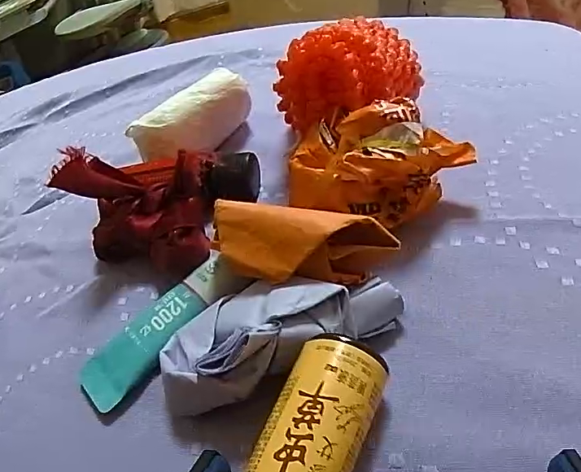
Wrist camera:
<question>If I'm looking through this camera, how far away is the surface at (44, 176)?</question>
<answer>The camera is 29.3 centimeters from the surface at (44, 176).</answer>
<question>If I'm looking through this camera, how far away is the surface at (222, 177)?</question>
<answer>The camera is 20.4 centimeters from the surface at (222, 177).</answer>
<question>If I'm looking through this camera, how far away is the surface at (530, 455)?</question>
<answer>The camera is 10.6 centimeters from the surface at (530, 455).</answer>
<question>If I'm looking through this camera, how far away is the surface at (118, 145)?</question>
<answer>The camera is 29.6 centimeters from the surface at (118, 145).</answer>
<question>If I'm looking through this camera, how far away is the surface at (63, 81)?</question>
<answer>The camera is 45.5 centimeters from the surface at (63, 81).</answer>
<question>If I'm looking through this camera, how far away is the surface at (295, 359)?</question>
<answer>The camera is 13.5 centimeters from the surface at (295, 359).</answer>
